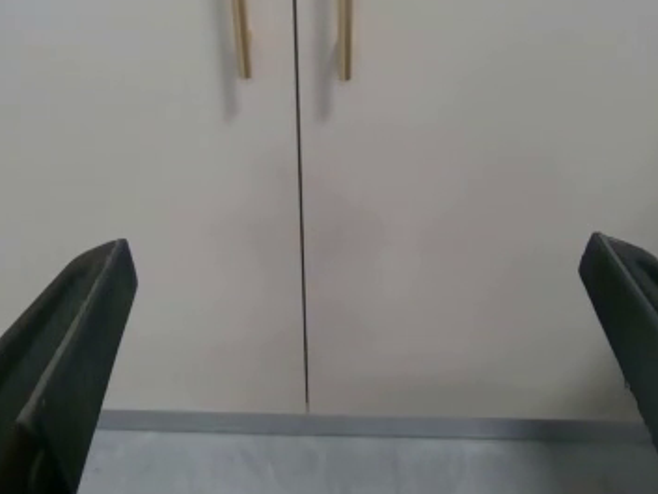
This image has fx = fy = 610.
The camera sees pixel [539, 431] at a depth of 88 centimetres.
A straight line from pixel [245, 310] to pixel [597, 476] would be 56 centimetres long.
The distance separating pixel [356, 256] and pixel [343, 356] is roughly 15 centimetres.
Straight-line distance, pixel [164, 446] to pixel [539, 431]: 56 centimetres.
The camera sees pixel [459, 192] at a depth of 58 centimetres.
From where the picture was taken, pixel [164, 446] is about 89 centimetres away.
